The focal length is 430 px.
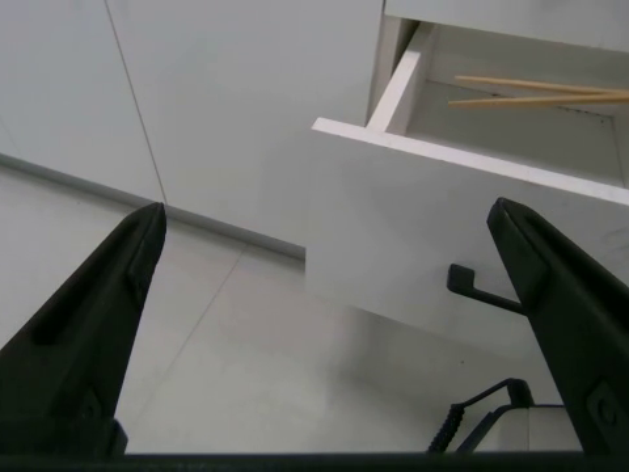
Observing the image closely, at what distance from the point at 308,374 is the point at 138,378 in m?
0.291

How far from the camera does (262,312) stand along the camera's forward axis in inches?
31.40

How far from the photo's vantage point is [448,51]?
664 millimetres

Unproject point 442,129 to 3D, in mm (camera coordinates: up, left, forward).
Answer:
(154, -184, 626)

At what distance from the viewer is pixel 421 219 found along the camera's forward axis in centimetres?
35.1

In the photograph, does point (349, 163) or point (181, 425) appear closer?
point (349, 163)

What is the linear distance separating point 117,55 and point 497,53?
0.568 m

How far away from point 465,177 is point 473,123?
371 mm

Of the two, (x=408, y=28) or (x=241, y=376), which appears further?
(x=241, y=376)

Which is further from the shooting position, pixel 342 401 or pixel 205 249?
pixel 205 249

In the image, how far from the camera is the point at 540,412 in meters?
0.494

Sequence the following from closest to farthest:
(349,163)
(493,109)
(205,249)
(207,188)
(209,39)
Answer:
1. (349,163)
2. (209,39)
3. (493,109)
4. (207,188)
5. (205,249)

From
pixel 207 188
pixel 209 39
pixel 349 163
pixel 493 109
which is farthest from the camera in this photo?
pixel 207 188

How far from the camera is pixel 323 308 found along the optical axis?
2.683 ft

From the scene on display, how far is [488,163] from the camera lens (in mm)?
306

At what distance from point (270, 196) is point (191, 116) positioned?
7.02 inches

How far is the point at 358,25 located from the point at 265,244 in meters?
0.496

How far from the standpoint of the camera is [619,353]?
0.272ft

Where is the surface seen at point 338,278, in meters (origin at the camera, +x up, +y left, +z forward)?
(-0.044, -0.025, 0.441)

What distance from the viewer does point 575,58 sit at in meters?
0.615

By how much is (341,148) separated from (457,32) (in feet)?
1.410

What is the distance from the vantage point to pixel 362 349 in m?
0.765

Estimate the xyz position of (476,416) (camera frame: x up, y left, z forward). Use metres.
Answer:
(-0.267, -0.239, 0.633)
